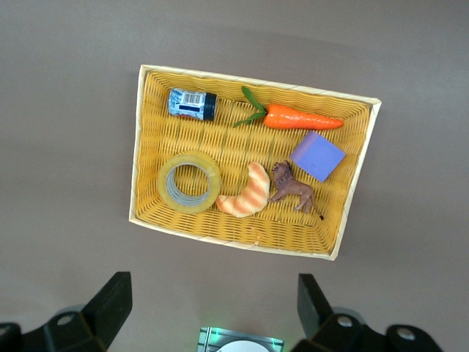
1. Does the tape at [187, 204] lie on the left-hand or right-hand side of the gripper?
left
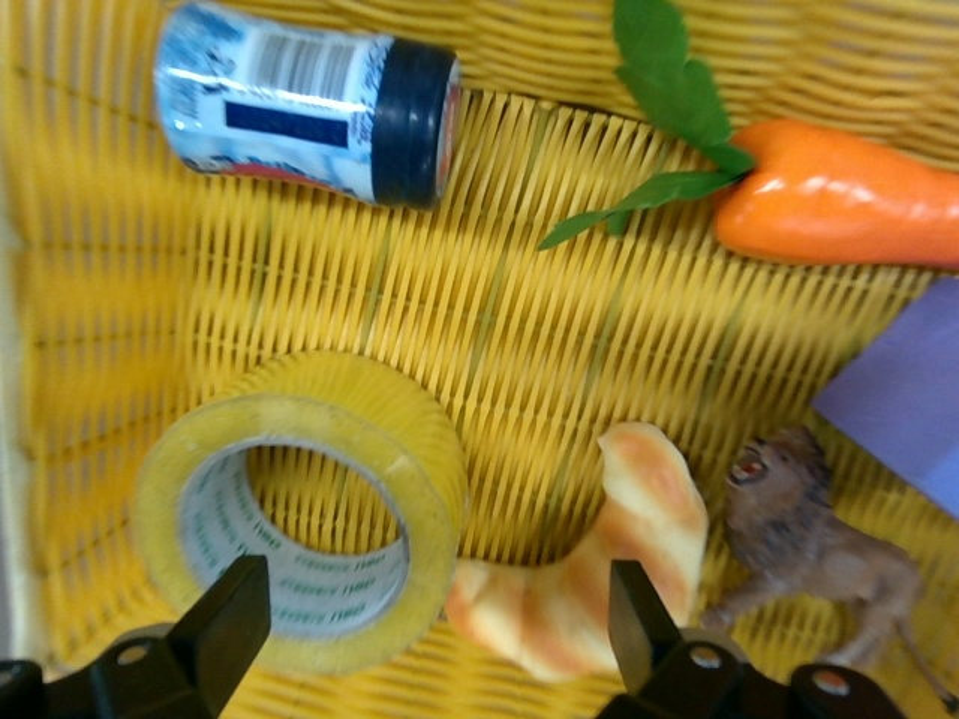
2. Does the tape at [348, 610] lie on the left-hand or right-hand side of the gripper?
left
